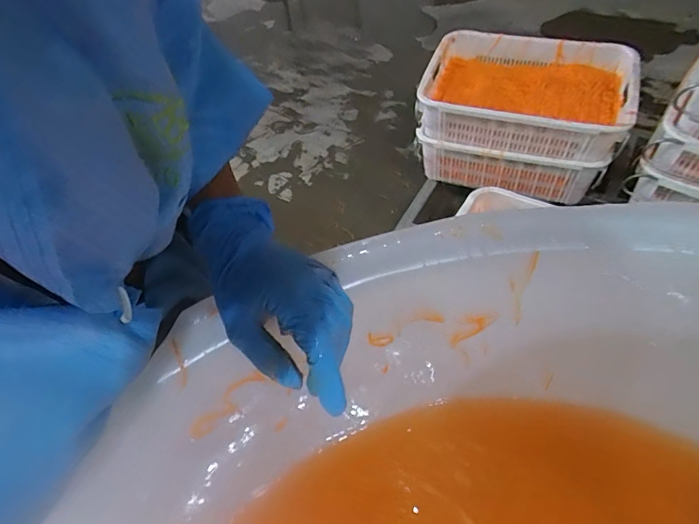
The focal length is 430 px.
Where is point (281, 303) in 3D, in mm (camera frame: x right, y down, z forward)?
(-44, 27, 279)

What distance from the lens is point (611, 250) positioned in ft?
1.219

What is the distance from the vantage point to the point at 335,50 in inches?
96.33

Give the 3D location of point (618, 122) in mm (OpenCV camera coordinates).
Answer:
(766, -397, 1239)

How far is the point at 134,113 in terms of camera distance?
21.2 centimetres

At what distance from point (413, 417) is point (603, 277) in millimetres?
292

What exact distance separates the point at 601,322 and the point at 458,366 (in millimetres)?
159

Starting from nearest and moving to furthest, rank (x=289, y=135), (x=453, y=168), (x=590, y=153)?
(x=590, y=153)
(x=453, y=168)
(x=289, y=135)

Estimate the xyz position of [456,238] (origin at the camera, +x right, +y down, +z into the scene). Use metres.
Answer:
(0.091, -0.020, 0.369)

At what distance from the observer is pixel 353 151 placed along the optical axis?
74.93 inches

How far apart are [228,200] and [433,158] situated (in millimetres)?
1281

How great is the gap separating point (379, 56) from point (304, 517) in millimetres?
2231

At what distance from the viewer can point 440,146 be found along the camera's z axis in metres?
1.437

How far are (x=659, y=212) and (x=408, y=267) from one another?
204 millimetres

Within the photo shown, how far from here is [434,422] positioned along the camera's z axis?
0.566m

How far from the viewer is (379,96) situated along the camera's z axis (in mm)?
2182

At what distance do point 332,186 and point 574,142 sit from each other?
3.083 feet

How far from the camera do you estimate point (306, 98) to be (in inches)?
88.38

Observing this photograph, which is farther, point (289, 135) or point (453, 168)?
point (289, 135)

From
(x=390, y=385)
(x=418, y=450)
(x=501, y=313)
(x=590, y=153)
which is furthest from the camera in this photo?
(x=590, y=153)

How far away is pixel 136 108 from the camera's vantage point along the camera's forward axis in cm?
21.0

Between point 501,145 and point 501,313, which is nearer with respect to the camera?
point 501,313

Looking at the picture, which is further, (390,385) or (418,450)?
(418,450)
